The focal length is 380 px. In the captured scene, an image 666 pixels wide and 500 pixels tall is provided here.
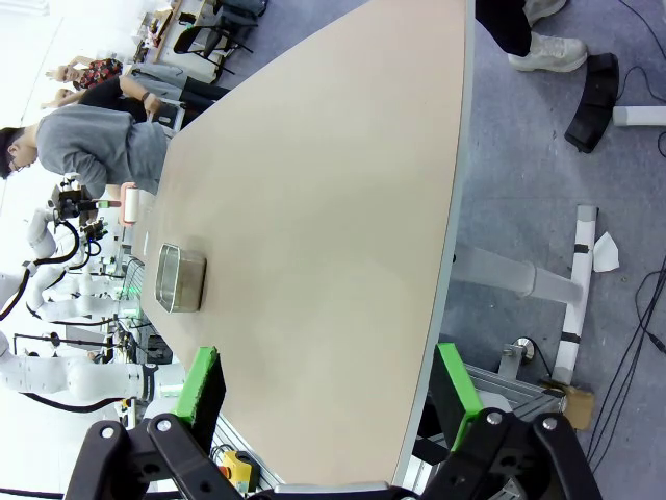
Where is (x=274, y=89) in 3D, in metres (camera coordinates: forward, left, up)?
(0.568, 0.099, 0.273)

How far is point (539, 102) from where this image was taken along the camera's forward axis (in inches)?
41.88

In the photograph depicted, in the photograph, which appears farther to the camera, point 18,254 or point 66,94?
point 18,254

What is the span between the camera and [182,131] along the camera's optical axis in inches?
41.78

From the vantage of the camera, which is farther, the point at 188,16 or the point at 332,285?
the point at 188,16

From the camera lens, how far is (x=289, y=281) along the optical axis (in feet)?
1.46

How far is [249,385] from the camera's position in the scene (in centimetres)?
48.9

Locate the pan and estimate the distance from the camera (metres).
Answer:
(179,276), 0.637 metres

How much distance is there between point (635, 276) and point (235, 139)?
1046 millimetres

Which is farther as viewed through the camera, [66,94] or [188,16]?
[188,16]

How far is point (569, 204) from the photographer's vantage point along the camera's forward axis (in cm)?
96.9

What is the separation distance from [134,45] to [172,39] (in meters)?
0.62

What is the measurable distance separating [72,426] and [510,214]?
423.6cm

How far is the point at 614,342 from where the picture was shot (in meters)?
0.81

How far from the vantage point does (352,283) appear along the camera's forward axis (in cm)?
35.7

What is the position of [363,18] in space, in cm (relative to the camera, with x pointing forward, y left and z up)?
(40.8, -3.6, 30.0)

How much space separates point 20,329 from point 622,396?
411.8 centimetres

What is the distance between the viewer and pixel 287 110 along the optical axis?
0.52m
